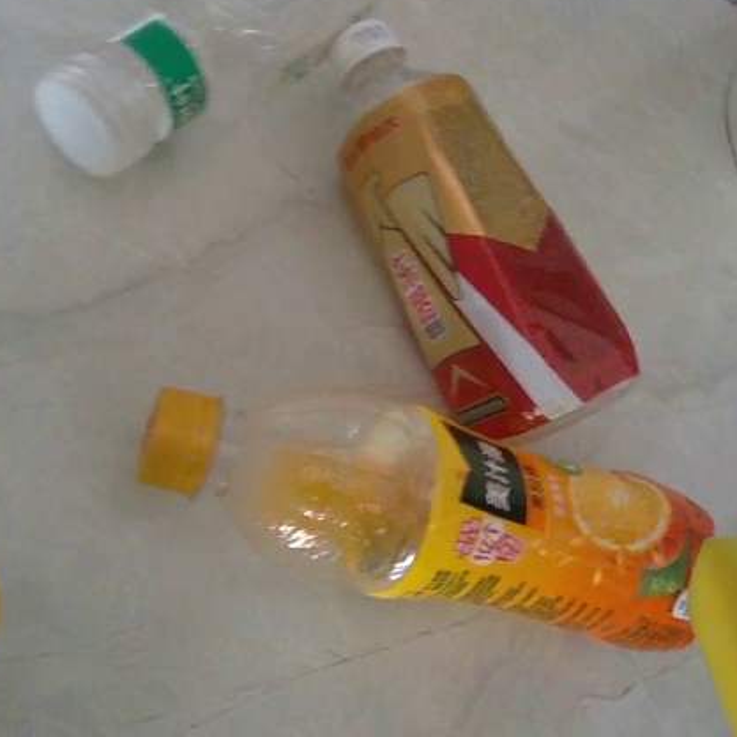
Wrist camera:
1. Please estimate how far the orange bottle at (364, 488) lies ahead of the gripper tips along its pointing axis. [centimetres]
around 10 cm
